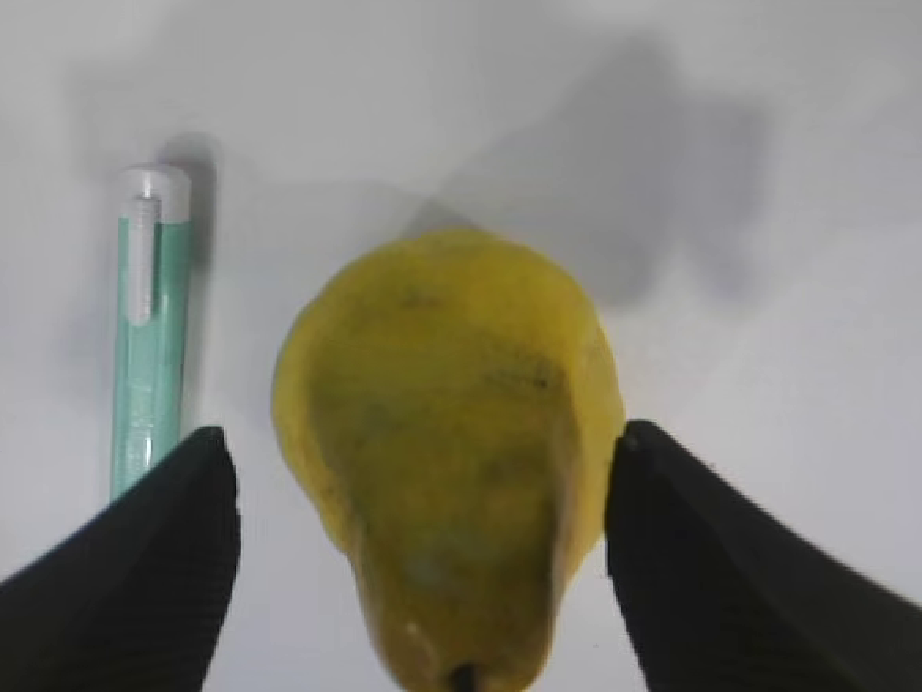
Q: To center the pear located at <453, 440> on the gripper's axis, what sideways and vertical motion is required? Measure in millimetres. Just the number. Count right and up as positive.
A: (5, 7)
